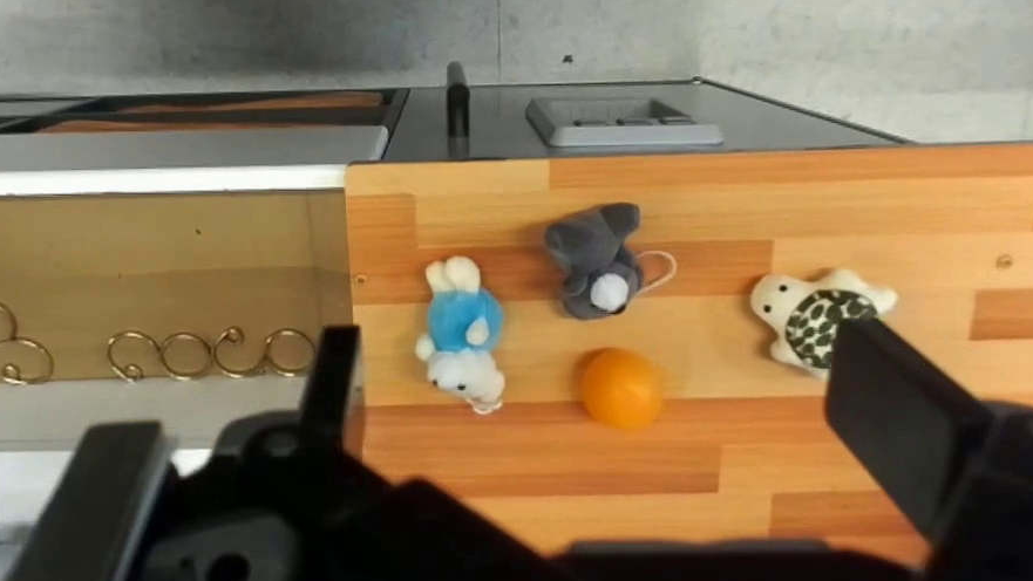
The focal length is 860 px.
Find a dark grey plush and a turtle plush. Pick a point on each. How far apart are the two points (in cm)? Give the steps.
Dark grey plush: pixel (593, 258), depth ~ 42.2 cm
Turtle plush: pixel (813, 313), depth ~ 43.8 cm
Offset in the image plane ~ 11.7 cm
Depth offset = 43.8 - 42.2 = 1.6 cm
Straight-line distance = sqrt(offset in the image plane**2 + depth offset**2) = sqrt(11.7**2 + 1.6**2) = 11.8 cm
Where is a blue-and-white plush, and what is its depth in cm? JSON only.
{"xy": [463, 321], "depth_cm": 43.8}
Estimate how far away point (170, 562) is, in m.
0.104
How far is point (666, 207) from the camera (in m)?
0.450
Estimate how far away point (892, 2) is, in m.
1.042
